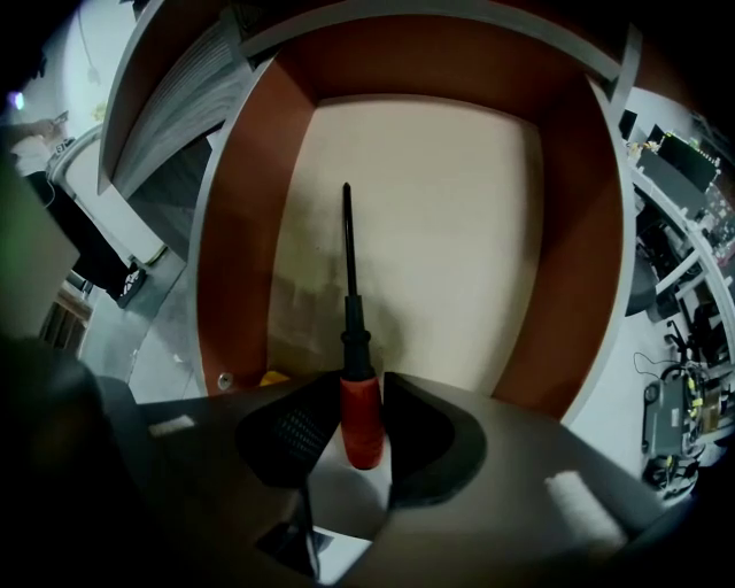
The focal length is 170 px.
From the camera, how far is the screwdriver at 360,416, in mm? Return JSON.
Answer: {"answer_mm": 88}
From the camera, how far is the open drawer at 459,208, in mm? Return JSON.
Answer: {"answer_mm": 88}
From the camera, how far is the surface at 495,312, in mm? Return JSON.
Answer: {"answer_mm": 90}
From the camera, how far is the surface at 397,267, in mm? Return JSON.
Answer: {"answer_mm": 101}
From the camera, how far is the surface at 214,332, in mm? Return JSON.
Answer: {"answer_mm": 81}
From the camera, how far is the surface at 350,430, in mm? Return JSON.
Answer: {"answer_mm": 89}
